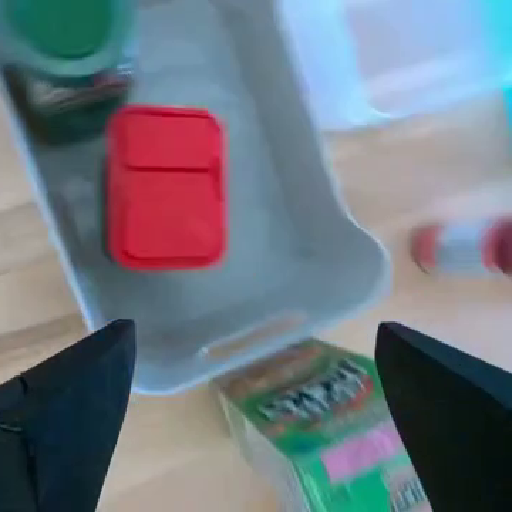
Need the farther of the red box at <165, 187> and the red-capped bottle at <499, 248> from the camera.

The red-capped bottle.

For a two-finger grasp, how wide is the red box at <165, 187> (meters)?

0.048 m.

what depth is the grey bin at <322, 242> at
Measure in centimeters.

26.4 cm.

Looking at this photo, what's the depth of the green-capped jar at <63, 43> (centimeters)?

14.6 cm.

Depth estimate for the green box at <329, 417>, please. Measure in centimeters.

18.7 cm.

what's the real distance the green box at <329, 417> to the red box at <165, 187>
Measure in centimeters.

11.4 cm.

